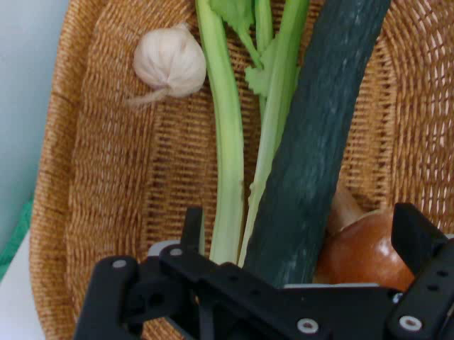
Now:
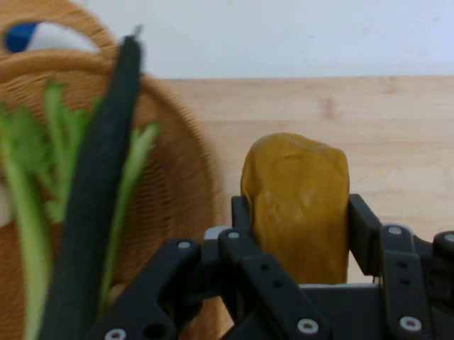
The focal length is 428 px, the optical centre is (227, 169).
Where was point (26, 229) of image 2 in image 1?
[225, 97]
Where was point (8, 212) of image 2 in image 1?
[203, 75]
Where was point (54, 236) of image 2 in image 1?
[248, 112]
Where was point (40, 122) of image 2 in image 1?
out of view
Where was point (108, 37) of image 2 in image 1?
out of view
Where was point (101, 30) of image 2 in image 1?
out of view
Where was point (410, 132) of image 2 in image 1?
out of view
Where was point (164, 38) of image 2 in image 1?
out of view
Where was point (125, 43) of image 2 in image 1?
out of view
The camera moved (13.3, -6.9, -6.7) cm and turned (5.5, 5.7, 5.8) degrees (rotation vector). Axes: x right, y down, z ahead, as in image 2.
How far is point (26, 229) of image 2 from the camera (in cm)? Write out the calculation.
Same point in image 1: (225, 97)
Lens distortion: small
Corrected for the turn = (225, 97) rotated by (-5.5, -5.7, -5.8) degrees = (177, 141)
Shift in x = 177 − 26 = 151 px
Pixels from centre = 177 − 227 = -50 px
Depth = (focal length × move right − pixels from centre × move ahead) ÷ shift = (428 × 13.3 − (-50) × (-6.7)) ÷ 151 = (5692.4 − 335) ÷ 151 = 5357.4 ÷ 151 = 35.5 cm
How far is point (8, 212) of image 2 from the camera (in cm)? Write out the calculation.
Same point in image 1: (203, 75)
Lens distortion: small
Corrected for the turn = (203, 75) rotated by (-5.5, -5.7, -5.8) degrees = (153, 121)
Shift in x = 153 − 8 = 145 px
Pixels from centre = 153 − 227 = -74 px
Depth = (focal length × move right − pixels from centre × move ahead) ÷ shift = (428 × 13.3 − (-74) × (-6.7)) ÷ 145 = (5692.4 − 495.8) ÷ 145 = 5196.6 ÷ 145 = 35.8 cm
